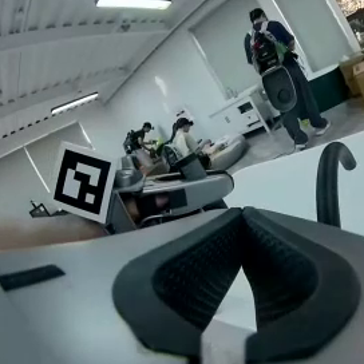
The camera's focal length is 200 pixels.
Prompt: Distance of the surface at (158, 108) from camera < 2 meters? Reply YES or NO.
Response: NO

Prompt: Camera distance of the spout near (331, 176)? Round it.
Response: about 0.2 meters

Prompt: How far into the scene is the surface at (105, 148), counting from the camera? Round it.
Response: about 5.2 meters

Prompt: Could you tell me how far apart the surface at (70, 22) and the spout near (331, 176) really are? Round it.
Response: about 3.2 meters

Prompt: Distance between the surface at (105, 148) and the surface at (316, 62) please
Round it.
Response: about 5.1 meters

Prompt: How far does the surface at (70, 22) lie from the point of view of this shot? Round it.
Response: about 2.1 meters

Prompt: Estimate the distance between the camera and the surface at (316, 62). Round it.
Response: about 2.3 meters

